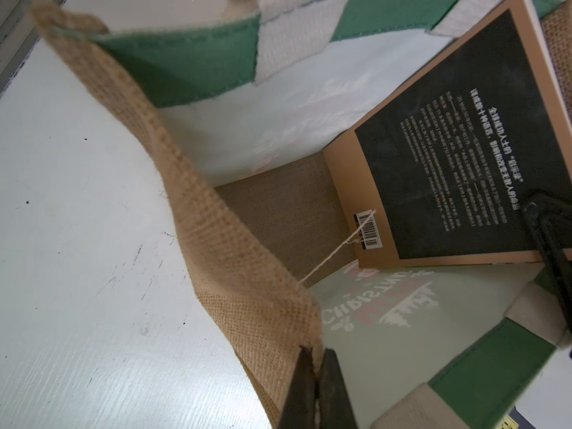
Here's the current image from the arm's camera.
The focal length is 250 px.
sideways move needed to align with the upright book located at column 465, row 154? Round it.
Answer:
11 cm right
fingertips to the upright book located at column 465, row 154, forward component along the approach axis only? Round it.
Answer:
13 cm
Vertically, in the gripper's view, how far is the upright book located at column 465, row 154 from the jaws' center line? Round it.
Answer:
4 cm up
